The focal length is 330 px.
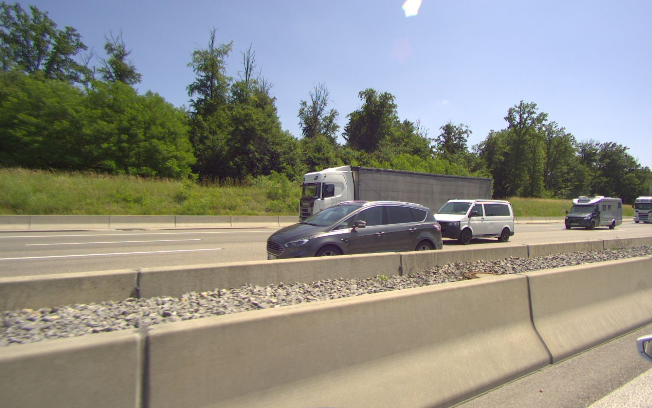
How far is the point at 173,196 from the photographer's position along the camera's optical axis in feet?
86.2

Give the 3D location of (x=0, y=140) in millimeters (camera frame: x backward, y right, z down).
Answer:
(-32332, -31688, -6145)

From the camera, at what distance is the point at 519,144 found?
254 feet

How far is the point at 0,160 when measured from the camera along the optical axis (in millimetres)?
28207

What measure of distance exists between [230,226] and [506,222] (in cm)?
1637

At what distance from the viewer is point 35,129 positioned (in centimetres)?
2940

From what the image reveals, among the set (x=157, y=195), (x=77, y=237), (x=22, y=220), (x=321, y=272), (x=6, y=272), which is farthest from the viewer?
(x=157, y=195)

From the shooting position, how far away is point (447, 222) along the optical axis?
29.6ft

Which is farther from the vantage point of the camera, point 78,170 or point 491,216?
point 78,170

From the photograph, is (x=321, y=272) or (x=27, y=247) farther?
(x=27, y=247)

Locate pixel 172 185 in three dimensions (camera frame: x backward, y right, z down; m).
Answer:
(-27.62, -12.87, -1.66)

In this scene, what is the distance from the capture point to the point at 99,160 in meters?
30.2

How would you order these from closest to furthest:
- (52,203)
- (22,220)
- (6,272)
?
1. (6,272)
2. (22,220)
3. (52,203)

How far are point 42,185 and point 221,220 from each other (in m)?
12.4

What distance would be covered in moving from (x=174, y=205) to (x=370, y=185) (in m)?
14.8

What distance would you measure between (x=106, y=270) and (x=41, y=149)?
3045 cm

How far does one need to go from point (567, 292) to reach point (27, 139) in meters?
38.3

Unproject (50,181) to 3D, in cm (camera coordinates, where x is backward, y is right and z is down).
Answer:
(-2347, -1949, -166)

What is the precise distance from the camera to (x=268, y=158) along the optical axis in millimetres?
46560

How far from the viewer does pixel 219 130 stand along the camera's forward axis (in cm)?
5288

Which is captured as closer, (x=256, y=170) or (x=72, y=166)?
(x=72, y=166)

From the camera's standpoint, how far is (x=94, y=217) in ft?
62.7

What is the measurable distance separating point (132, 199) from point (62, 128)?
38.5 ft
